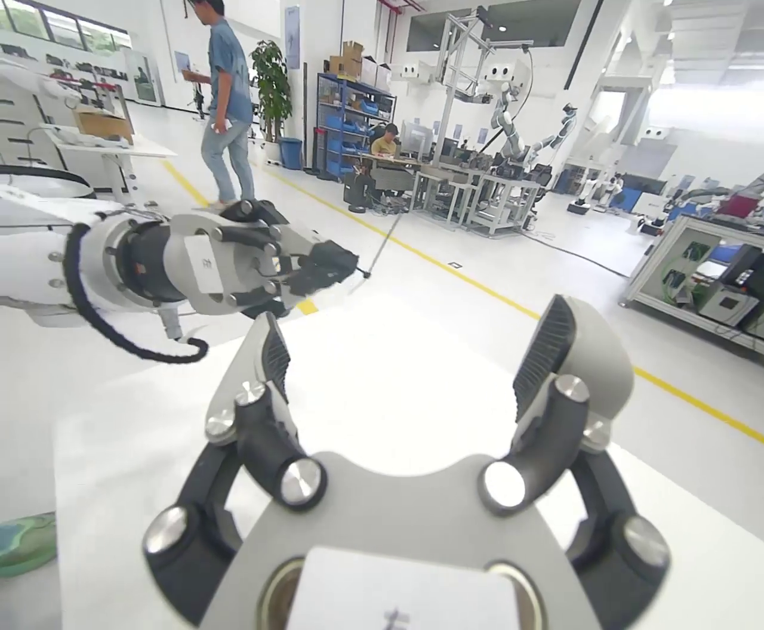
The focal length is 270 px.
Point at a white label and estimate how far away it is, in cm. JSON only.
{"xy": [197, 246], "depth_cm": 17.5}
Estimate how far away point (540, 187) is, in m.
4.052
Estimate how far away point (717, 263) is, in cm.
246.4
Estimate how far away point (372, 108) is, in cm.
457.3
